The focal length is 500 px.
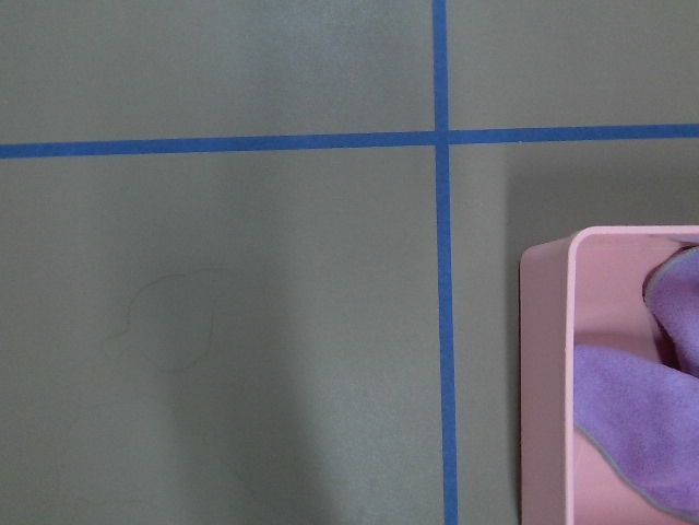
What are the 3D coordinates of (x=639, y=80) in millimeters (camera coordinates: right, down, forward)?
(209, -130, 364)

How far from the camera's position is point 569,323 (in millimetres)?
265

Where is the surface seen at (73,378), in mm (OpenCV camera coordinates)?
(-201, 85, 365)

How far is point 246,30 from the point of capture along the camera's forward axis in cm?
36.1

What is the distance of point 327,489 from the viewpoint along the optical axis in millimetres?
367

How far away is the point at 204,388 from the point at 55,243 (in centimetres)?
15.0

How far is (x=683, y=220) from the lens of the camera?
0.367 metres

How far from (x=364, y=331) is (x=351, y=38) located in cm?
21.1

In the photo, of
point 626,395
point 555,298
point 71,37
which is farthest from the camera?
point 71,37

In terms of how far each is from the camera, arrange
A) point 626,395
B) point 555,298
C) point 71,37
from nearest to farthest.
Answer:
point 555,298 < point 626,395 < point 71,37

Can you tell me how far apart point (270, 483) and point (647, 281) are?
0.309m

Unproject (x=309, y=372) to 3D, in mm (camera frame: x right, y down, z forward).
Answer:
(-30, 81, 365)

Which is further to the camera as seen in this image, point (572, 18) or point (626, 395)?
point (572, 18)

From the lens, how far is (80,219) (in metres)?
0.363

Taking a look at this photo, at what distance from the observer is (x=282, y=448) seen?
36.7 cm

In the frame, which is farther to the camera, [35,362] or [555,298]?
[35,362]

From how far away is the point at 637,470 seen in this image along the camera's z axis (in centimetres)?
34.7

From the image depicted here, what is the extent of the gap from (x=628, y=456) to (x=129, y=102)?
1.413 ft

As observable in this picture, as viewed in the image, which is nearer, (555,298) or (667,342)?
(555,298)

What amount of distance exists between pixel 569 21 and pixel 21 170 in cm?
40.8

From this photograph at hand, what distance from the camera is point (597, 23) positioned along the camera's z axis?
36.3 centimetres

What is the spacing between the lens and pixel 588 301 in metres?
0.363

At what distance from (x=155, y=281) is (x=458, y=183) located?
22.9 centimetres
